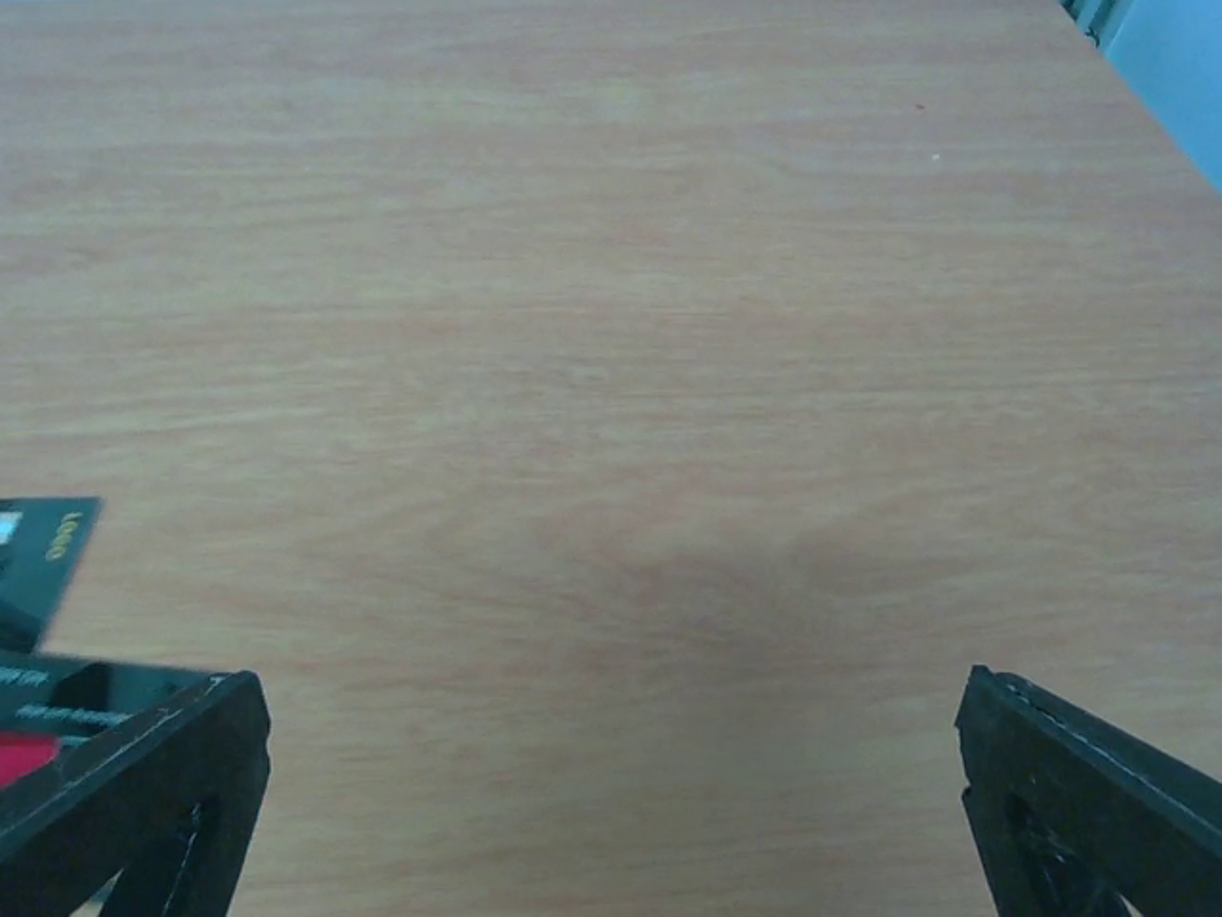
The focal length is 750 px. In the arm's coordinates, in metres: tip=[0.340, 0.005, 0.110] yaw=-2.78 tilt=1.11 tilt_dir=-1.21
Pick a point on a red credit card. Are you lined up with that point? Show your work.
Red credit card: at (27, 746)
Spot straight below the gripper: (609, 859)
Error right in the image: about -0.145 m
Error up in the image: about 0.023 m
Image right, in the arm's axes = (cos(yaw), sin(yaw)) = (cos(-2.78), sin(-2.78)) = (-0.935, -0.354)
Image up, in the arm's axes = (-sin(yaw), cos(yaw)) = (0.354, -0.935)
Move = error right * image right + error up * image up = -0.145 * (-0.935, -0.354) + 0.023 * (0.354, -0.935) = (0.144, 0.030) m
New position = tip + move = (0.340, 0.005) + (0.144, 0.030) = (0.484, 0.035) m
Distance to move = sqrt(0.144^2 + 0.030^2) = 0.147 m
Lined up (within 0.02 m)? 0.147 >= 0.02, so no
